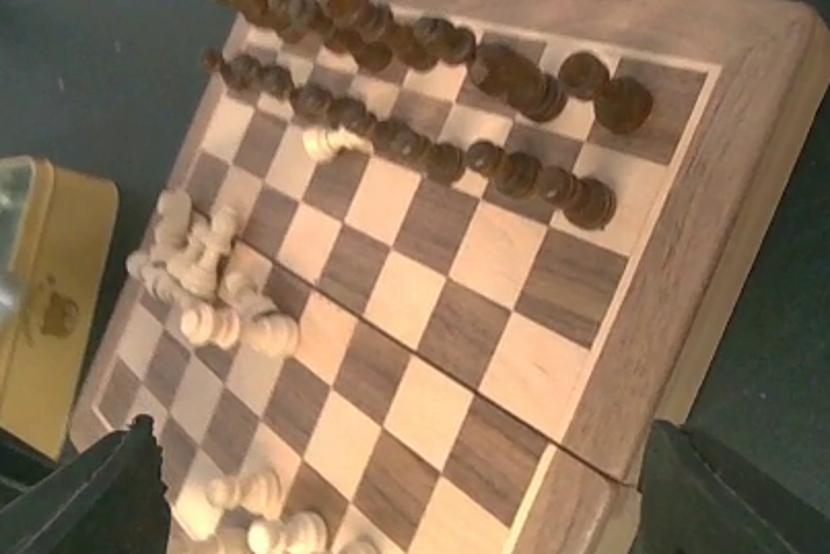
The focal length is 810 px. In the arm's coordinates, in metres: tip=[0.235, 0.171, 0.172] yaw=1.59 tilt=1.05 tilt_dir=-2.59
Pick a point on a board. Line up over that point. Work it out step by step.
Board: at (476, 328)
Spot straight below the gripper: (816, 500)
Error right in the picture ≈ -0.089 m
Error up in the picture ≈ 0.055 m
Picture right, in the arm's axes = (cos(yaw), sin(yaw)) = (cos(1.59), sin(1.59)) = (-0.019, 1.000)
Picture up, in the arm's axes = (-sin(yaw), cos(yaw)) = (-1.000, -0.019)
Move = error right × picture right + error up × picture up = -0.089 × (-0.019, 1.000) + 0.055 × (-1.000, -0.019) = (-0.053, -0.090) m
Goal = tip + move = (0.235, 0.171) + (-0.053, -0.090) = (0.182, 0.081) m
Length of the move = √((-0.053)² + (-0.090)²) = 0.104 m
Lined up before the move (within 0.02 m)? 0.104 ≥ 0.02, so no
